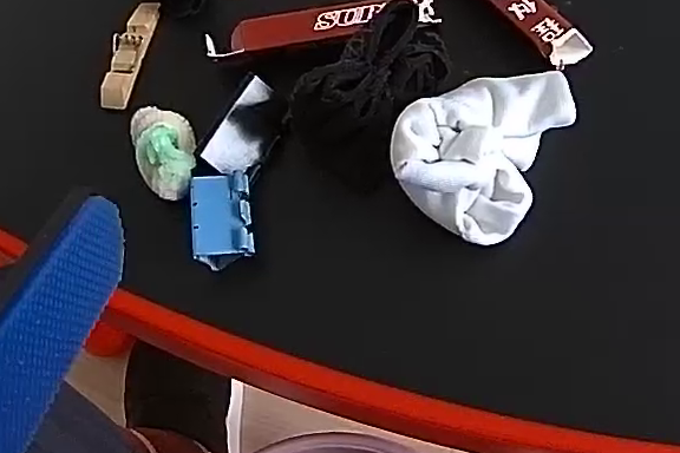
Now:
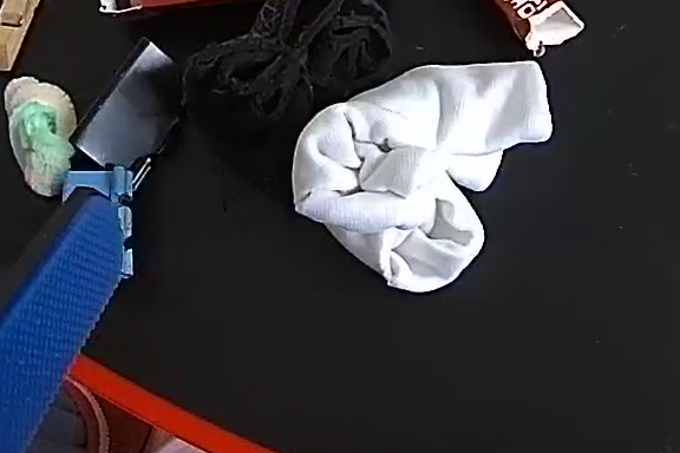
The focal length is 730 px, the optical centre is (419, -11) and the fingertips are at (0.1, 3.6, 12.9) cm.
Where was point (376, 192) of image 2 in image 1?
[453, 160]
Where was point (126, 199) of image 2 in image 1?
[245, 196]
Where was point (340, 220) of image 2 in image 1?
[427, 182]
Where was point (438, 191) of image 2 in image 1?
[497, 163]
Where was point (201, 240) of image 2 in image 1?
[302, 223]
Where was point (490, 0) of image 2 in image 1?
[520, 32]
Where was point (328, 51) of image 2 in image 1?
[404, 70]
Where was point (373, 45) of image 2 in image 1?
[434, 67]
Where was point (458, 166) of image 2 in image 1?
[509, 146]
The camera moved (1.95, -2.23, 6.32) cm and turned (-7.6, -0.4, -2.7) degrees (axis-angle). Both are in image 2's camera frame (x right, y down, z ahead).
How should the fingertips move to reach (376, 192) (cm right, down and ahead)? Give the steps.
Same point in image 1: (453, 160)
Lens distortion: small
With the camera's turn undone = (453, 160) rotated by (7.6, 0.4, 2.7) degrees = (452, 62)
Disparity in y = 62 - 192 = -130 px
Pixels from centre = 62 - (-11) = 73 px
Depth = (focal length * move down - pixels from centre * move ahead) / disparity = (730 * (-2.23) - 73 * 6.32) / (-130) = (-1627.9 - 461.36) / (-130) = -2089.26 / (-130) = 16.1 cm
Right of the camera = (x - centre x) * depth / focal length = (376 - 419) * 16.1 / 730 = -0.9 cm
Down from the camera = (y - centre y) * depth / focal length = (192 - (-11)) * 16.1 / 730 = 4.5 cm
Offset = (right, down, depth) - fingertips = (-0.9, 4.5, 16.1) - (0.1, 3.6, 12.9) = (-1.0, 0.9, 3.2) cm
Between the fingers? no
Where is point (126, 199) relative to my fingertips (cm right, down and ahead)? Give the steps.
Same point in image 1: (245, 196)
Lens distortion: too large to triangulate
Depth by eye ~ 18.8 cm
Right of the camera ~ -8.2 cm
Down from the camera ~ 5.9 cm
Offset = (right, down, depth) - fingertips = (-8.2, 5.9, 18.8) - (0.1, 3.6, 12.9) = (-8.3, 2.3, 5.9) cm
Between the fingers? no
